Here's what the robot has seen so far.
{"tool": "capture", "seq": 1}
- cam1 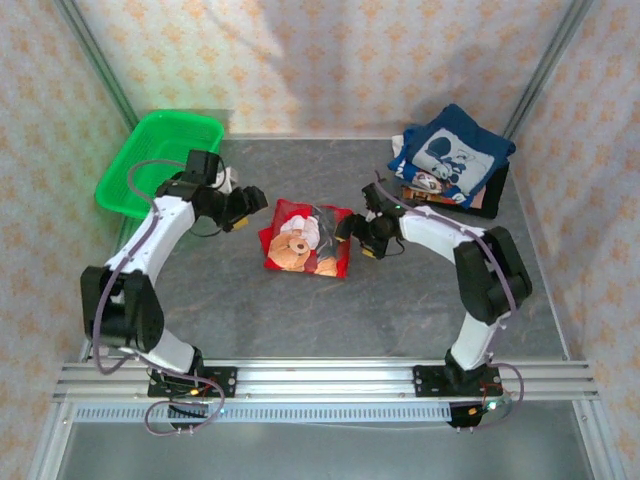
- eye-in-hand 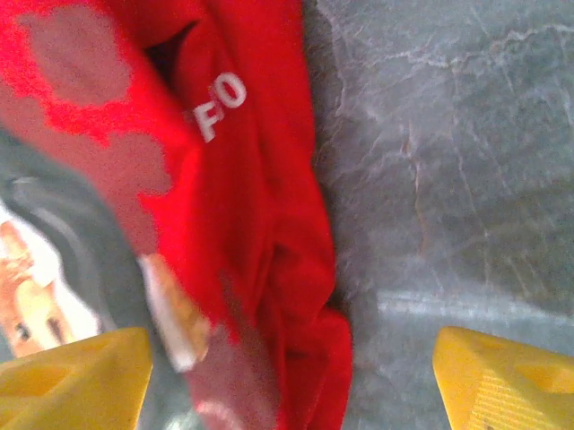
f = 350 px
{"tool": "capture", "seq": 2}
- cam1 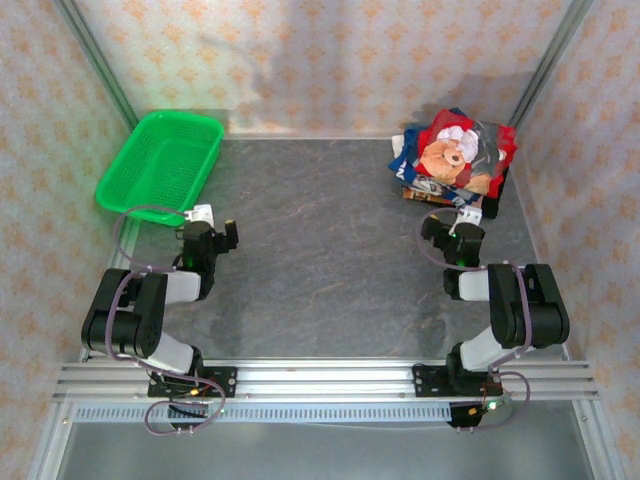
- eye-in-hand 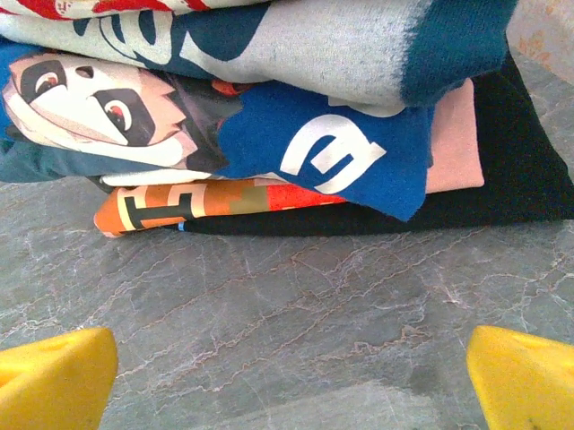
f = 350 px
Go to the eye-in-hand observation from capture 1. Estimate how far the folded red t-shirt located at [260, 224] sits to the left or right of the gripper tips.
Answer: left: 0.9 centimetres
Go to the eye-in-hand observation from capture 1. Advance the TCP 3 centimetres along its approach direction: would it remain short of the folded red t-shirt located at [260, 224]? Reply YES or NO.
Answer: NO
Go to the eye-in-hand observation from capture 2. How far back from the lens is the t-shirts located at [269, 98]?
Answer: 11.9 centimetres
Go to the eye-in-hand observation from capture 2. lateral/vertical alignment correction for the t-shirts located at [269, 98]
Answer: left: 0.8 centimetres, up: 5.5 centimetres
